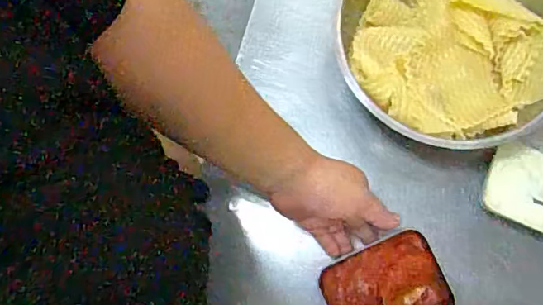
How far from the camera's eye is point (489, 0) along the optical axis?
600mm

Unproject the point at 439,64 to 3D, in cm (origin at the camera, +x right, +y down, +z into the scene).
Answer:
(20.1, -10.5, 61.3)

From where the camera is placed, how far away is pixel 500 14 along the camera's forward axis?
59.3 cm

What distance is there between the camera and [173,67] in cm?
39.4

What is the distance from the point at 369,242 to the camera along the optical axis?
56.6cm

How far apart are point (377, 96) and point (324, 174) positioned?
13.9 cm

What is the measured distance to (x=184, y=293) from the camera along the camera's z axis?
41.6cm

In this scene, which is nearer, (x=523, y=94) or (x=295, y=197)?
(x=295, y=197)

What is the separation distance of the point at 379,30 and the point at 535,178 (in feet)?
0.823

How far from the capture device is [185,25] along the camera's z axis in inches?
15.13

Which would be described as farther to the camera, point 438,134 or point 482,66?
point 482,66

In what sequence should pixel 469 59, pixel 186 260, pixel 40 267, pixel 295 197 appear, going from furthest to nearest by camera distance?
pixel 469 59 → pixel 295 197 → pixel 186 260 → pixel 40 267

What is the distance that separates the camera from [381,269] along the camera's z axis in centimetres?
56.3

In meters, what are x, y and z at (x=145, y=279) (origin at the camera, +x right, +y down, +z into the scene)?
(-0.096, 0.096, 0.408)

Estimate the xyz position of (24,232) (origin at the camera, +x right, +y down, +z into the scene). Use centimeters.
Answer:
(-17.1, 5.5, 37.4)

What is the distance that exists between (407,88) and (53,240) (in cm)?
38.1

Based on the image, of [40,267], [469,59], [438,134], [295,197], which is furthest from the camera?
[469,59]

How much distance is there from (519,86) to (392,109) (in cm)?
17.1

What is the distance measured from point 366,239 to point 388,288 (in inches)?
2.19

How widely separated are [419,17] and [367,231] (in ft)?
0.880

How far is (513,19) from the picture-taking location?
58.7 cm

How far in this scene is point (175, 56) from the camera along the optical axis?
39.1cm

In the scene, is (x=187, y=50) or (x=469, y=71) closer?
(x=187, y=50)
